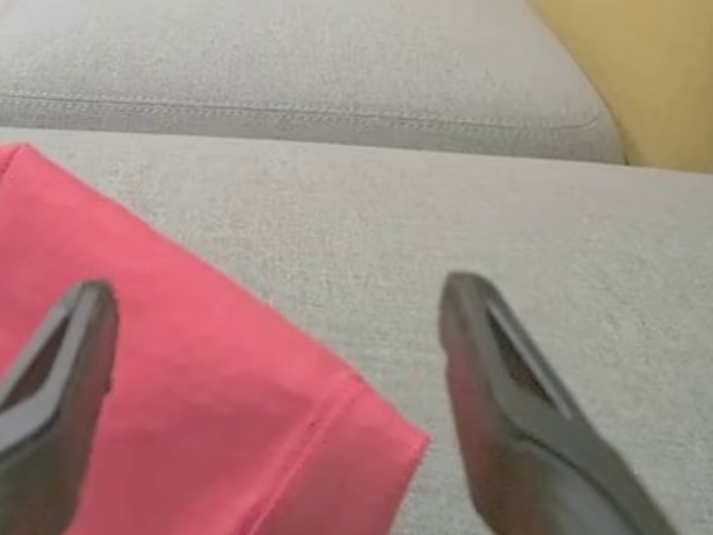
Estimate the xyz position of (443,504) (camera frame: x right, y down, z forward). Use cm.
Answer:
(2.4, 6.6, 23.1)

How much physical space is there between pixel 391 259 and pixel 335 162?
0.11 metres

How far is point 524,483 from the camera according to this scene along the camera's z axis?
80 mm

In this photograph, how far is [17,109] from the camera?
576 mm

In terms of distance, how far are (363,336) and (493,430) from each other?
0.20 metres

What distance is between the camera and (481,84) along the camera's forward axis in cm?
64.1

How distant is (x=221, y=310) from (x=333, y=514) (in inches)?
1.61

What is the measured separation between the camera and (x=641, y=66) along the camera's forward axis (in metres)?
0.69

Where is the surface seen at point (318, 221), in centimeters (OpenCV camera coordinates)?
(-1.7, -2.0, 35.6)

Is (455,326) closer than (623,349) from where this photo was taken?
Yes

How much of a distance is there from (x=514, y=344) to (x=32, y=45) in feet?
2.05

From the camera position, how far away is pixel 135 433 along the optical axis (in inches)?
5.54

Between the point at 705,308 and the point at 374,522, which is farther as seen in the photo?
the point at 705,308

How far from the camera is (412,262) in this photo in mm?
336

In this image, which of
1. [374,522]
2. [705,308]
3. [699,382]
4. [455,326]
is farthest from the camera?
[705,308]

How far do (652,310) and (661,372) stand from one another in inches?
1.60

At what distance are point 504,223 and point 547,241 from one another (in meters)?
0.02

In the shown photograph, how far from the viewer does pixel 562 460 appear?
79 mm

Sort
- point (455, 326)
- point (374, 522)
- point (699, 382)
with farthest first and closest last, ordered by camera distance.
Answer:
point (699, 382)
point (374, 522)
point (455, 326)

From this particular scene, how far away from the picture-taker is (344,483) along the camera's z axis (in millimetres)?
133

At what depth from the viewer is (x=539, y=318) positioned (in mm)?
313

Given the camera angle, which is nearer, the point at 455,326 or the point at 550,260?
the point at 455,326

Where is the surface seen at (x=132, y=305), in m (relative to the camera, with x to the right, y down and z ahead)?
(-0.042, 0.007, 0.149)
